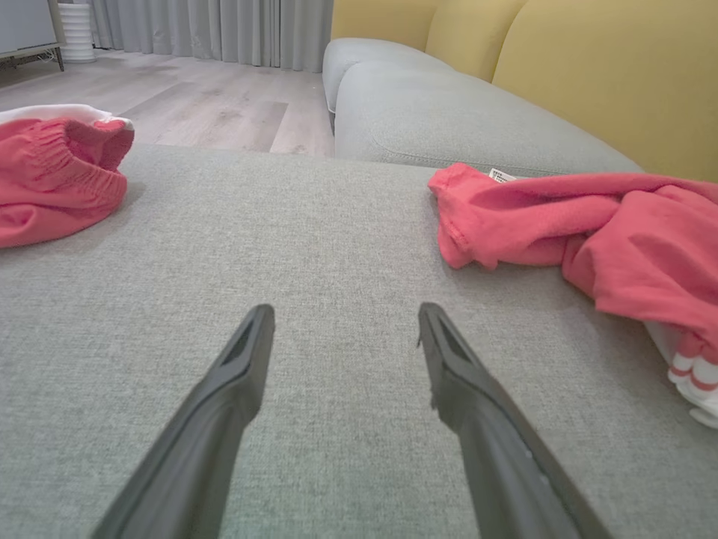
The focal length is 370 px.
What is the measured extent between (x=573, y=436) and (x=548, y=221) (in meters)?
0.12

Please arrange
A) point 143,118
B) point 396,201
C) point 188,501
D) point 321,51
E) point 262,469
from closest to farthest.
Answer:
point 188,501
point 262,469
point 396,201
point 143,118
point 321,51

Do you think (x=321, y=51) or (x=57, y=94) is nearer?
(x=57, y=94)

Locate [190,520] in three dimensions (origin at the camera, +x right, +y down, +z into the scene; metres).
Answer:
(-0.028, 0.041, 0.056)

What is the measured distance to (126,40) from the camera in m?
3.02

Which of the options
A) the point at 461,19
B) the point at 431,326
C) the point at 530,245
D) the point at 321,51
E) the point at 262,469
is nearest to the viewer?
the point at 431,326

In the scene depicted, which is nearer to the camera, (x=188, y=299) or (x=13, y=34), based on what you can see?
(x=188, y=299)

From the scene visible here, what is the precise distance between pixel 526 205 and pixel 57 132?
27.8 centimetres

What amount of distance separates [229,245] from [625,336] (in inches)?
9.32

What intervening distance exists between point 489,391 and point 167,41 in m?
3.94

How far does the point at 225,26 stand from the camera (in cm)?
304.5

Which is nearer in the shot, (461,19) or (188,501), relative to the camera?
(188,501)

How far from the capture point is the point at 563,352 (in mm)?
191

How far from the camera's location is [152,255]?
21.0 centimetres

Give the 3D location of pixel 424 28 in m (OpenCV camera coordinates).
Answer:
(0.427, -1.569, 2.447)

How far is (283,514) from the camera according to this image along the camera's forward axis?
0.391 ft

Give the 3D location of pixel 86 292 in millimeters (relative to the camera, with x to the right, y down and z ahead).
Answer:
(-140, 12, 181)

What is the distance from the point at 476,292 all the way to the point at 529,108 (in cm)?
88.8

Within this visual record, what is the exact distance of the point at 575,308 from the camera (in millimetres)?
219

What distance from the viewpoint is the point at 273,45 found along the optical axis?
3160mm

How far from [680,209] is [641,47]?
0.90 m

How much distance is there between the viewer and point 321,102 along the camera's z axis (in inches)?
91.91

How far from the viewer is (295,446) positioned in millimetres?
137
